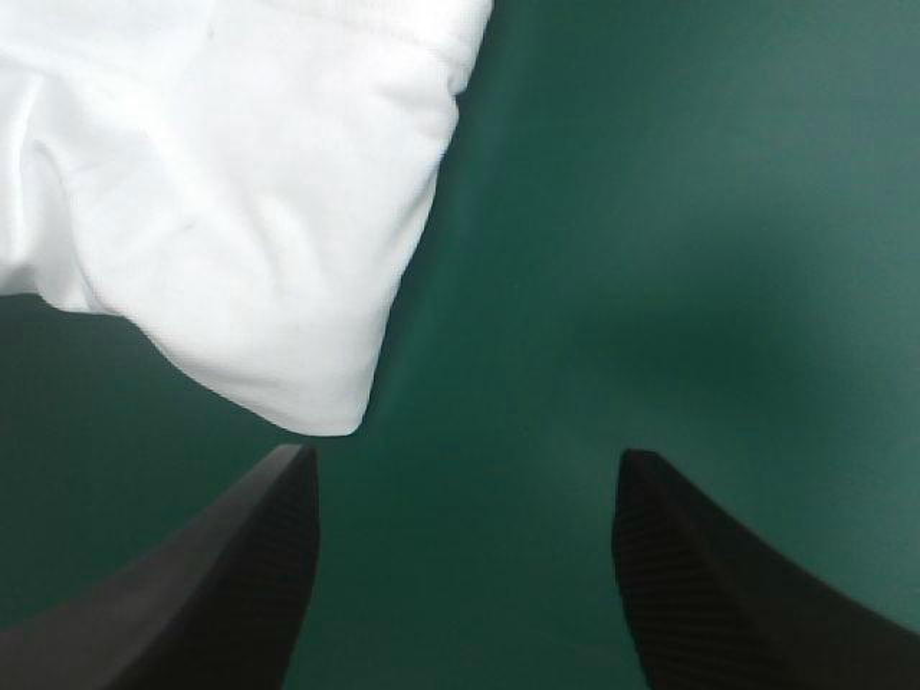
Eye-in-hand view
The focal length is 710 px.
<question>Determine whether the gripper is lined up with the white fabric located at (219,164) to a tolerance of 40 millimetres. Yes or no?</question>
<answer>no</answer>
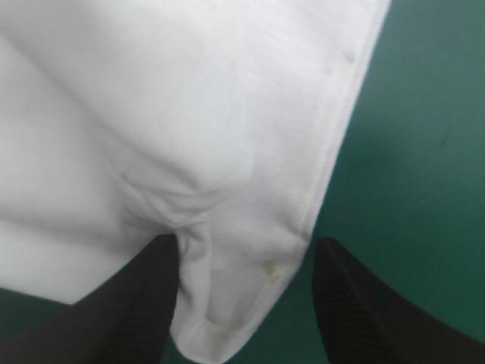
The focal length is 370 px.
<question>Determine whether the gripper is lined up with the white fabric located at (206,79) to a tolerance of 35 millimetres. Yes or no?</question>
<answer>no</answer>
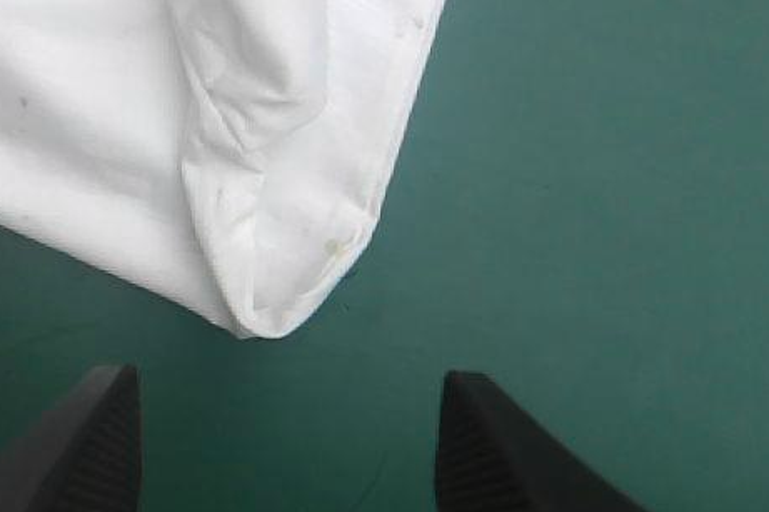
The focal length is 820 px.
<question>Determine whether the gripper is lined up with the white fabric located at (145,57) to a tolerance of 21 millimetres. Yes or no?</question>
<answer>no</answer>
